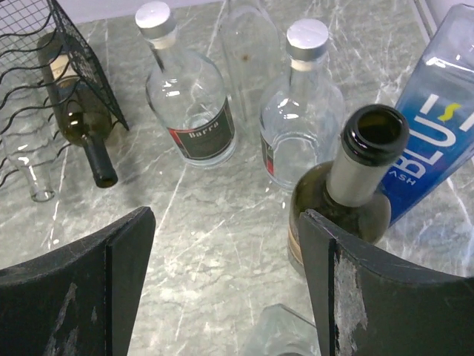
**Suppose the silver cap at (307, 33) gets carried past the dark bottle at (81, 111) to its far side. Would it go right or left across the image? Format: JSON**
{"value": "left"}

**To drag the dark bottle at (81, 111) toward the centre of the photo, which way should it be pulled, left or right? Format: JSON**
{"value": "right"}

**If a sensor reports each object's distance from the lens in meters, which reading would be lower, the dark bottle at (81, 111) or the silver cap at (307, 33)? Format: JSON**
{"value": "the silver cap"}

